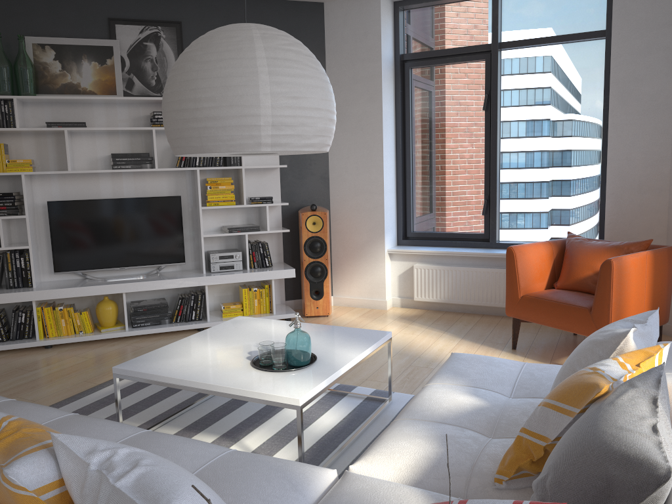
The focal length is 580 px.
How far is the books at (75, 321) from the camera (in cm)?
500.0
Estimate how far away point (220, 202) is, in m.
5.374
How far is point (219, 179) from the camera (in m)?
5.381
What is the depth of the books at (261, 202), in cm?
545.8
